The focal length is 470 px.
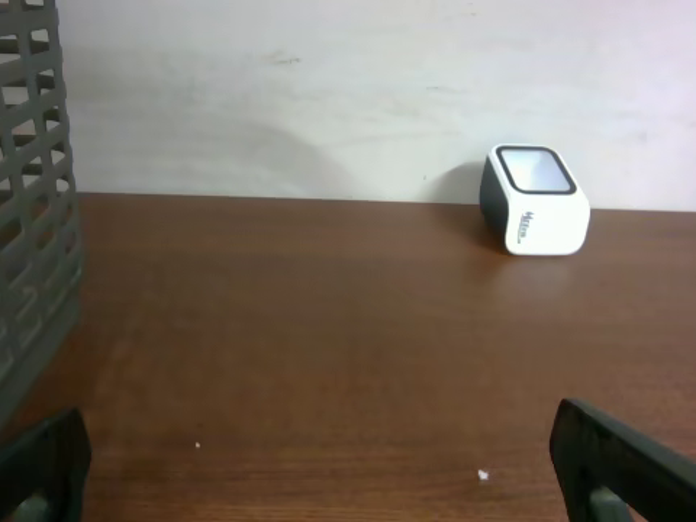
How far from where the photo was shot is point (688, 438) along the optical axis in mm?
318

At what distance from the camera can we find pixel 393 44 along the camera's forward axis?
1.769ft

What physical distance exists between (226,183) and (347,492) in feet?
1.472

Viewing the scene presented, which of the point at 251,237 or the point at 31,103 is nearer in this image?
the point at 31,103

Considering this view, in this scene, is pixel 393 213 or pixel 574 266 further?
pixel 393 213

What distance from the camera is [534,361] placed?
37.4cm

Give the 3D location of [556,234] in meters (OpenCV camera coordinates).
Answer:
(0.222, -0.029, 0.514)

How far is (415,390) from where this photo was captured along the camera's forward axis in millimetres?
339

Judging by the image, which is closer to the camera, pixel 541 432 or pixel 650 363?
pixel 541 432

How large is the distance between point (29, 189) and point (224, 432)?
0.621 feet

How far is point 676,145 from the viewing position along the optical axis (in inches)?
24.17

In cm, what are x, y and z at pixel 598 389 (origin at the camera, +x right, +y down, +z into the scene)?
(18.3, 9.4, 35.2)

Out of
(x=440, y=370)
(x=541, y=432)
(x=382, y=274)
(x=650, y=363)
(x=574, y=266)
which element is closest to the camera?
(x=541, y=432)

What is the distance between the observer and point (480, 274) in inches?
19.04

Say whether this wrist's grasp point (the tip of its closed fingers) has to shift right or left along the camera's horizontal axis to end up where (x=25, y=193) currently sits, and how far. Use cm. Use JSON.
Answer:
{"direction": "left", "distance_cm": 18.3}

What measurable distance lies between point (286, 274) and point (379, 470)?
0.741ft

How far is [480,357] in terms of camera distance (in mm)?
375

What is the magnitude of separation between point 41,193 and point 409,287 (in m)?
0.310

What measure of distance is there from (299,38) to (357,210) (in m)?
0.212

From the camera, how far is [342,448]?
29.1 centimetres

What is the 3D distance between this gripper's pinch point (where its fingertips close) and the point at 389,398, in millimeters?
247

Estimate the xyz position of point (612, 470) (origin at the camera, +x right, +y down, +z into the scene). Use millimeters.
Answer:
(42, 33, 76)

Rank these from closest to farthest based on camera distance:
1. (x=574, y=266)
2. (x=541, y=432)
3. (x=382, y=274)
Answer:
(x=541, y=432) < (x=382, y=274) < (x=574, y=266)

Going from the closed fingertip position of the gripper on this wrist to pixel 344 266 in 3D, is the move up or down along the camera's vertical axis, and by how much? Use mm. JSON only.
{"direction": "up", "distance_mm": 29}

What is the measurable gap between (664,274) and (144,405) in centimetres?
51.6

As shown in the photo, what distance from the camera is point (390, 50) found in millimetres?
542

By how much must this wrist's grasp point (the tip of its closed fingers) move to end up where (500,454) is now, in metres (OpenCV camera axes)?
(0.101, 0.086, 0.201)
